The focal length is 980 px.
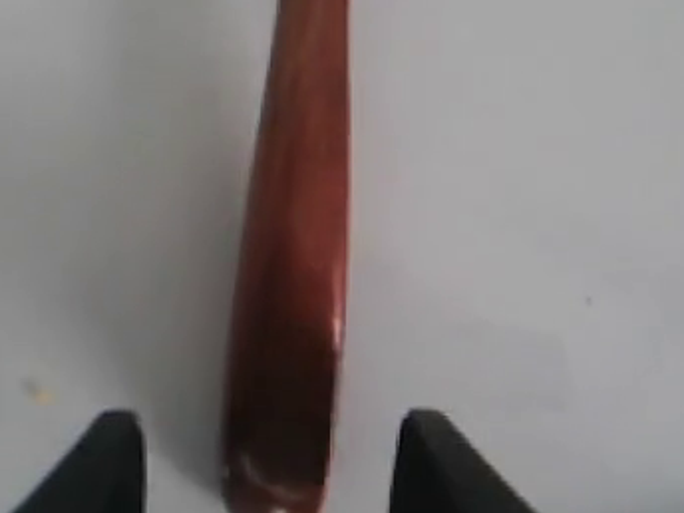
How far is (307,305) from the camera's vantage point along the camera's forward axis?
0.121 metres

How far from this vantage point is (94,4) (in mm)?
129

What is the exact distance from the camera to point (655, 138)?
0.140m

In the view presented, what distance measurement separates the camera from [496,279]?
14.0 cm

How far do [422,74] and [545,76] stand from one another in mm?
17

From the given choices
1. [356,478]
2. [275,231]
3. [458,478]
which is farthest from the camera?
[356,478]

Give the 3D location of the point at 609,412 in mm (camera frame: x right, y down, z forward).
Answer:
(38, 22, 144)

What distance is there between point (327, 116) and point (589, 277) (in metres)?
0.047

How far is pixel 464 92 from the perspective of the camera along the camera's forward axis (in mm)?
137

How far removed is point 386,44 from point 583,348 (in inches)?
2.02

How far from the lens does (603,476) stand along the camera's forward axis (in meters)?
0.145

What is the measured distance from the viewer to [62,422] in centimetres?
13.6

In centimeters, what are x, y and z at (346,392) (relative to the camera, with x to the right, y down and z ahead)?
(0.1, 1.9, 14.0)

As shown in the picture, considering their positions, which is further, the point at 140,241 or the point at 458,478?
the point at 140,241

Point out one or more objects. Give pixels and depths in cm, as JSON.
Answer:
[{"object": "white tray", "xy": [641, 84], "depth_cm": 13.9}, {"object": "wooden spoon", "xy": [301, 243], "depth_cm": 12.1}]

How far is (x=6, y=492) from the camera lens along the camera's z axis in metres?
0.136

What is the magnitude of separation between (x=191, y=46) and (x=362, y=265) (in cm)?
3.8

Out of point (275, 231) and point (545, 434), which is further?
point (545, 434)
